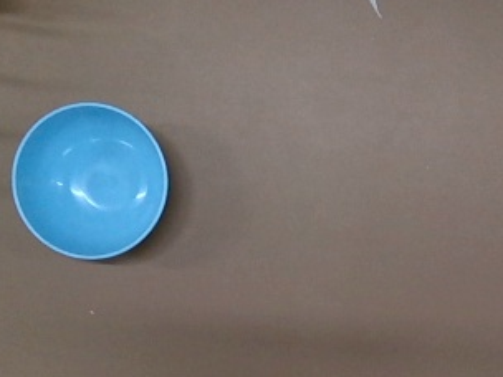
A person stands in front of the camera, facing it. Which of their hands, left or right, is farther from the bowl near (88, 167)?
(A) right
(B) left
(B) left
If a curtain were drawn across the photo starting from the left edge, would the bowl near (88, 167) be hidden before the centre is?
(A) no
(B) yes
(B) yes
